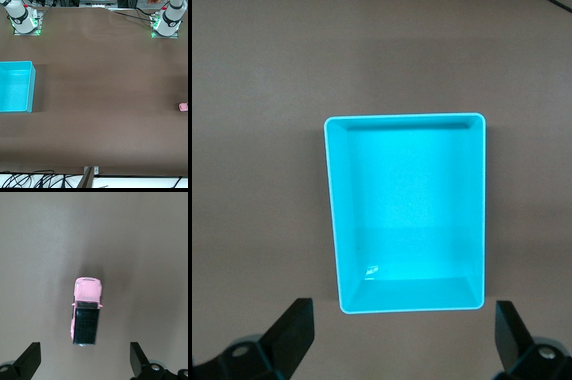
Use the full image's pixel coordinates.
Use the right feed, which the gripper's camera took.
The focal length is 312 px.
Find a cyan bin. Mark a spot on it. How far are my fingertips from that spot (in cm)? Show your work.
Where the fingertips would meet: pixel (407, 307), depth ≈ 16.4 cm
Cyan bin: pixel (409, 119), depth ≈ 48.0 cm
Forward = object depth - fingertip depth = 48.0 - 16.4 = 31.6 cm
Right of the fingertips ≈ -1.8 cm
Down from the fingertips ≈ -17.5 cm
Distance = √(forward² + right² + down²) = √(31.6² + (-1.8)² + (-17.5)²) = 36.2 cm
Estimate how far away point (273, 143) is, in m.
0.564
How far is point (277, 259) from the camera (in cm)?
60.3
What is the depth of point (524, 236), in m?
0.602
